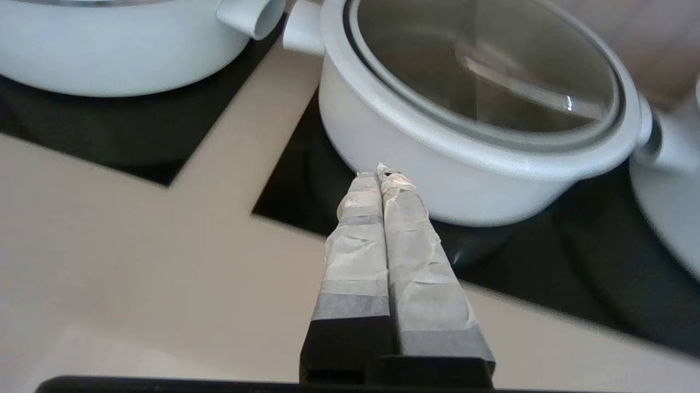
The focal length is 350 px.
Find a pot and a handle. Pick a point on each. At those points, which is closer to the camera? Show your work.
Pot: pixel (93, 48), depth ≈ 32.1 cm
Handle: pixel (251, 21), depth ≈ 36.3 cm
Depths: 32.1 < 36.3
Closer: pot
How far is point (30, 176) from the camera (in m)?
0.31
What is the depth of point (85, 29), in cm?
30.6
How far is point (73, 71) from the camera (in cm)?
33.6
